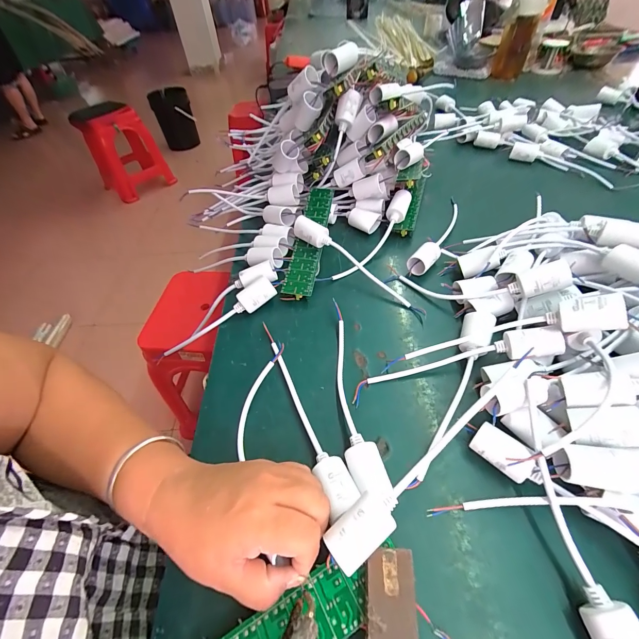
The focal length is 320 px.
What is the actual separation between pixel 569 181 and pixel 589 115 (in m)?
0.195

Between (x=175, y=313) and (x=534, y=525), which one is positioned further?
(x=175, y=313)

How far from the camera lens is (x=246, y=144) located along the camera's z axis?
0.654 m

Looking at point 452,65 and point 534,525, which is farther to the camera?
point 452,65

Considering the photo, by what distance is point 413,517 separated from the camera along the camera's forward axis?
24.9 centimetres

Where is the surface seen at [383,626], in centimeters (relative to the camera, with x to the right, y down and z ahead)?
(3.9, 18.6, 19.1)

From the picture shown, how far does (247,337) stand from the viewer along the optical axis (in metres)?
0.371

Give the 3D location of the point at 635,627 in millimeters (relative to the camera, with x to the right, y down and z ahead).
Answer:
(186, 181, 185)

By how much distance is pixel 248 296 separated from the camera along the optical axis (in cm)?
38.1

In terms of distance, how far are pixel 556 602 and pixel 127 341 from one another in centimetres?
180.4

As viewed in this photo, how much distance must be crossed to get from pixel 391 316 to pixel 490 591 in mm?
254

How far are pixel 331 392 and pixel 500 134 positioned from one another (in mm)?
624

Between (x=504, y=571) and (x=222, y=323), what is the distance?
346mm

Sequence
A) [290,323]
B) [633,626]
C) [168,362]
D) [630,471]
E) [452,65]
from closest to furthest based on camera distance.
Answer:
[633,626] < [630,471] < [290,323] < [168,362] < [452,65]

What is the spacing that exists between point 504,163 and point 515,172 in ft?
0.104

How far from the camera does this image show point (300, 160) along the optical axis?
1.650 feet

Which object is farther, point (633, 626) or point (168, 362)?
point (168, 362)

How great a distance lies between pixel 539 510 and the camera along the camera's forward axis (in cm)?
23.9

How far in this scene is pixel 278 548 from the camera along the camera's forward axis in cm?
19.1

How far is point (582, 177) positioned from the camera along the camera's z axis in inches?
21.33

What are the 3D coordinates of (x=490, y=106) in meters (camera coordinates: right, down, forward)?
(0.374, -0.465, 0.690)

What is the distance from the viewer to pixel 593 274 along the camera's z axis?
34.7 cm

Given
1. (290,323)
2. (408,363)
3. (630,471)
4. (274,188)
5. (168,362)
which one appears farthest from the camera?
(168,362)
